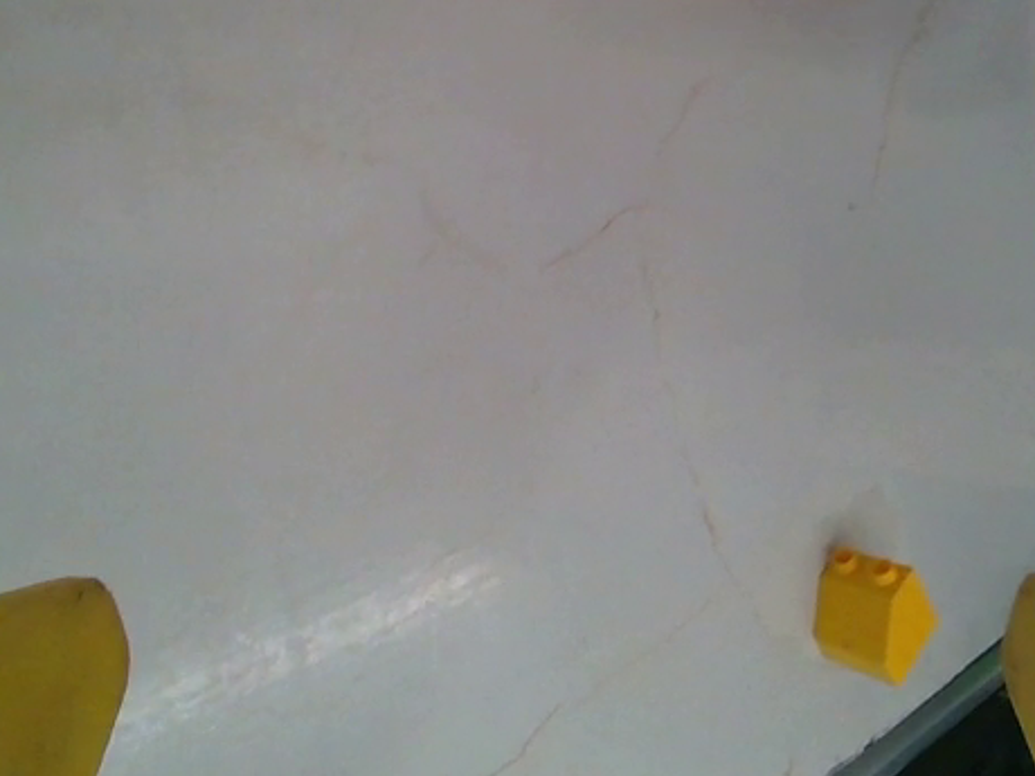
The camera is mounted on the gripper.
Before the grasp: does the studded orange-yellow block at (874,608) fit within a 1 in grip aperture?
no
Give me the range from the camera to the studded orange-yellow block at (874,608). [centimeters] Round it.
31 cm
